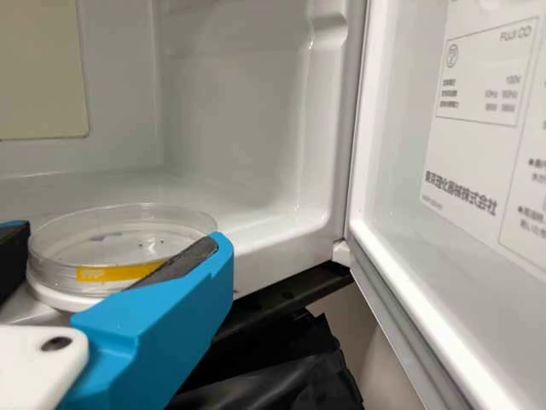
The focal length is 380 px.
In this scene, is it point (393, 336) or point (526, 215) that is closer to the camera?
point (526, 215)

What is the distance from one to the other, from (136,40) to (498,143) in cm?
36.5

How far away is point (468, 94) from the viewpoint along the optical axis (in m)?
0.130

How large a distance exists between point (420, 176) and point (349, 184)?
10.3cm

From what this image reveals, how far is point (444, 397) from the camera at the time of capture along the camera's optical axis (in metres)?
0.135

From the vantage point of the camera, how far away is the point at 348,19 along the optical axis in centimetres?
24.4

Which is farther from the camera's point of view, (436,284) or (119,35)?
(119,35)

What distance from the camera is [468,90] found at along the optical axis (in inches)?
5.11

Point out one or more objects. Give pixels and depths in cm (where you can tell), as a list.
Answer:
- petri dish [81,260]
- white cabinet [248,128]: 32.8 cm

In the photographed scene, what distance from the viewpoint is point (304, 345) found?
0.265 metres

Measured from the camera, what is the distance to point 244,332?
0.805 feet

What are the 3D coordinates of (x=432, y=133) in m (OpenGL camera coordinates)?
(0.065, 0.029, -0.158)

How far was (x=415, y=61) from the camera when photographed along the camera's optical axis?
0.180 meters

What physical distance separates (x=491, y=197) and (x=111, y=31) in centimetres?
37.4

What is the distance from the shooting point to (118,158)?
1.343 feet

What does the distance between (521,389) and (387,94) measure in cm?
16.1

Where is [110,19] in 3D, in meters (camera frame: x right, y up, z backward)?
(-0.154, 0.176, -0.367)
